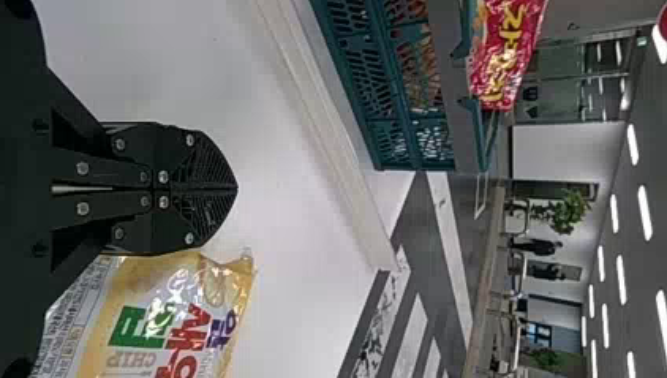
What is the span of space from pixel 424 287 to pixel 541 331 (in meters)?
11.67

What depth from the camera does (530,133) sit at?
29.206 feet

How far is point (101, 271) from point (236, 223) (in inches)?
4.30

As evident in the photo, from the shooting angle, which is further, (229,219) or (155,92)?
(229,219)

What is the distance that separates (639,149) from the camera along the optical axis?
6.72 metres

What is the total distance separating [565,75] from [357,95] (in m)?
9.42

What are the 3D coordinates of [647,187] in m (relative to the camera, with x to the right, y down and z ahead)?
(5.857, -0.030, 6.268)

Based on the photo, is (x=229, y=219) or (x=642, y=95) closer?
(x=229, y=219)

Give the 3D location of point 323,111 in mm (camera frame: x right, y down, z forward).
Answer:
(-11, -80, 354)

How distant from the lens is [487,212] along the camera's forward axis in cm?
685.7

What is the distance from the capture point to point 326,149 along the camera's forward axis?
1.286 feet

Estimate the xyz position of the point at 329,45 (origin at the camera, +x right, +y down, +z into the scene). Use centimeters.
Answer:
(-0.5, -17.1, 40.4)

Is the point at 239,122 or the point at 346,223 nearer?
the point at 239,122

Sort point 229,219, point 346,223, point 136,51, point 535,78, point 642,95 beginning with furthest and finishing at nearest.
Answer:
point 535,78 > point 642,95 > point 346,223 > point 229,219 > point 136,51

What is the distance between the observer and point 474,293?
235.07 inches

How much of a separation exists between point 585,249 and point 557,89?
5.08 meters

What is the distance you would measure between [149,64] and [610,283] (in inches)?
444.27

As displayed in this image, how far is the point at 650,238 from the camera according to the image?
6.00 meters

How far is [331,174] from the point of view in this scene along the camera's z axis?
1.372 ft

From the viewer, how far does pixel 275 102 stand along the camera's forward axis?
1.097ft

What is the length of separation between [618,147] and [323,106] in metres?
10.30

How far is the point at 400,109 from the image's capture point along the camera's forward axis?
0.43 metres

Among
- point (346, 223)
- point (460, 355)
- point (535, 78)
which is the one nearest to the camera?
point (346, 223)
